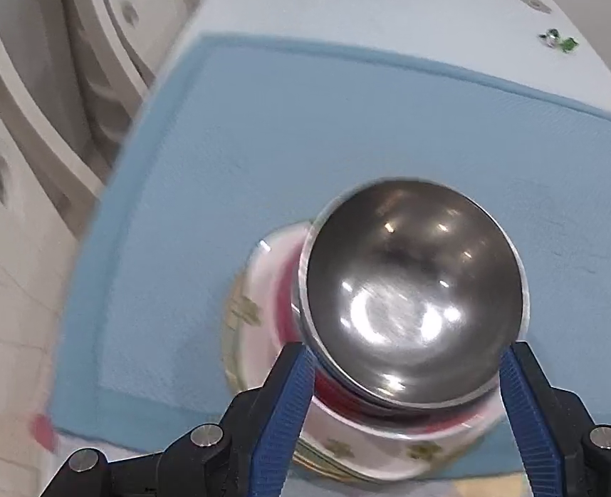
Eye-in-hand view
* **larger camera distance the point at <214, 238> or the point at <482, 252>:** The point at <214, 238>
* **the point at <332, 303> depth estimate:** 208 millimetres
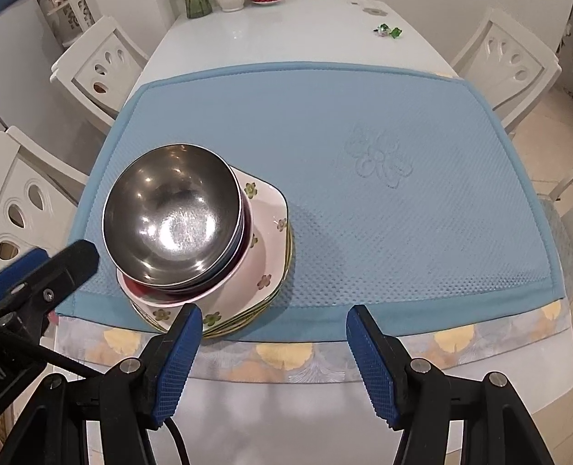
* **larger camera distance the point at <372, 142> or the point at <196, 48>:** The point at <196, 48>
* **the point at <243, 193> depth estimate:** 206 millimetres
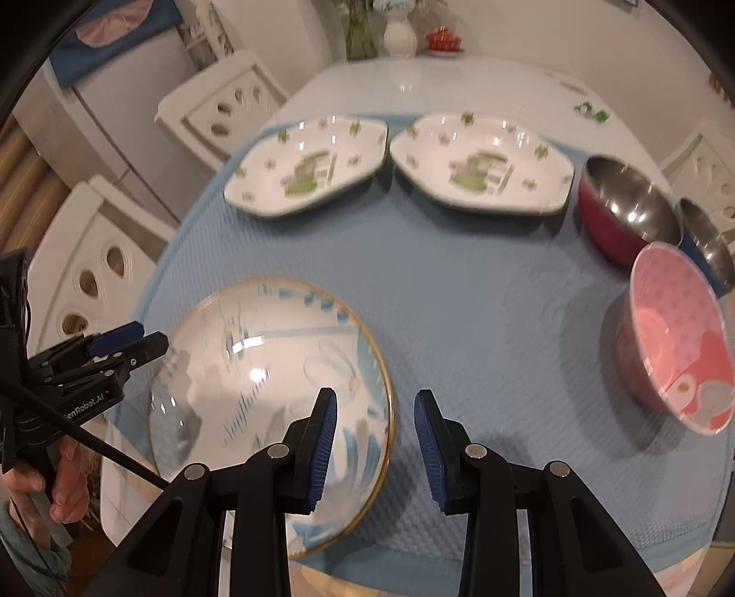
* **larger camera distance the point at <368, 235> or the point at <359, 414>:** The point at <368, 235>
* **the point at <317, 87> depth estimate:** 469 millimetres
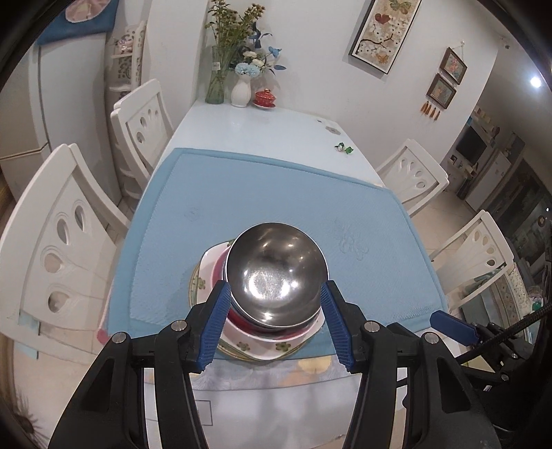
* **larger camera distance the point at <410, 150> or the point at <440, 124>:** The point at <440, 124>
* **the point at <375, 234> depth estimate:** 499 millimetres
